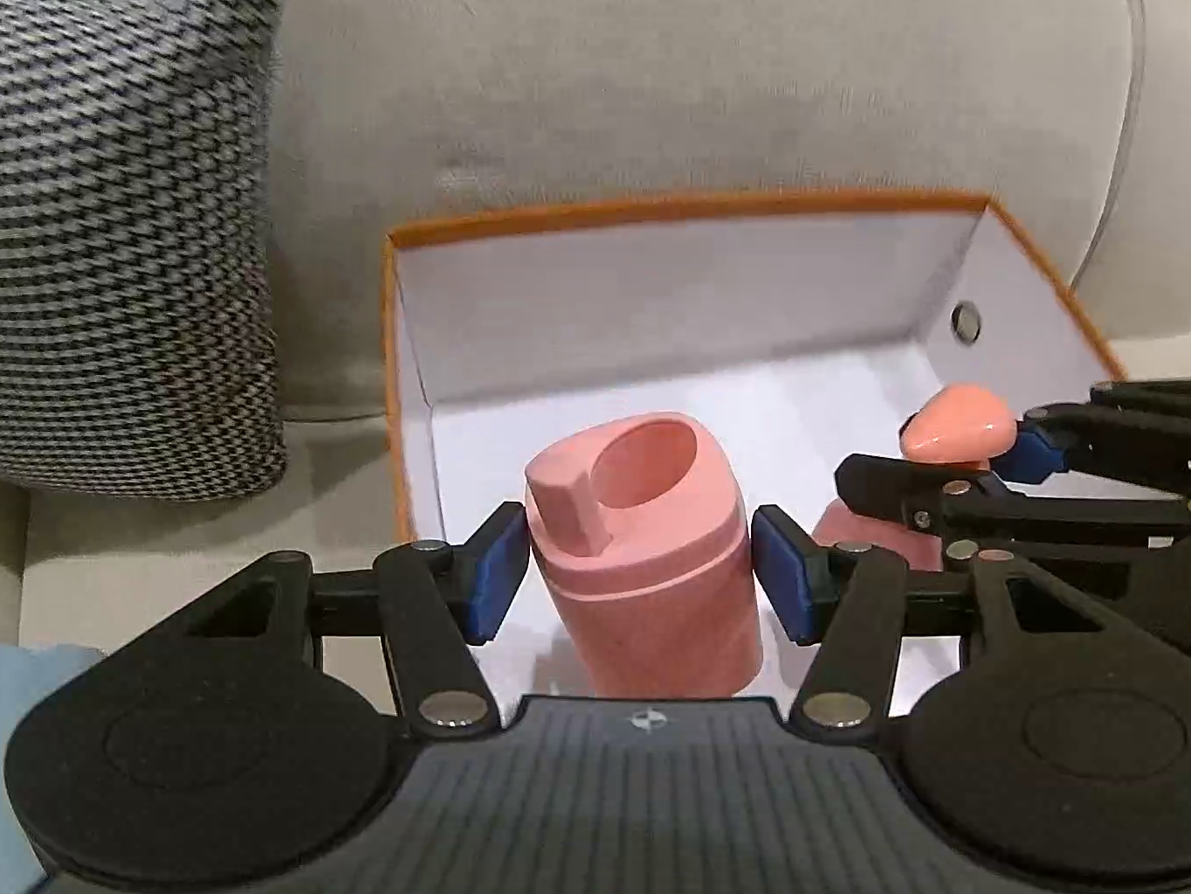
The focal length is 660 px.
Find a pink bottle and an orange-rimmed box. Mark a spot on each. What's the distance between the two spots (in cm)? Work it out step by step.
Pink bottle: at (636, 523), depth ≈ 12.8 cm
Orange-rimmed box: at (797, 322), depth ≈ 34.8 cm
Gap across the image ≈ 10.1 cm
Depth gap = 34.8 - 12.8 = 22.0 cm
Straight-line distance = √(gap across the image² + depth gap²) = √(10.1² + 22.0²) = 24.2 cm
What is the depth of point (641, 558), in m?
0.120
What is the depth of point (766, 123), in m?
0.301
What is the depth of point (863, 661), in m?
0.069
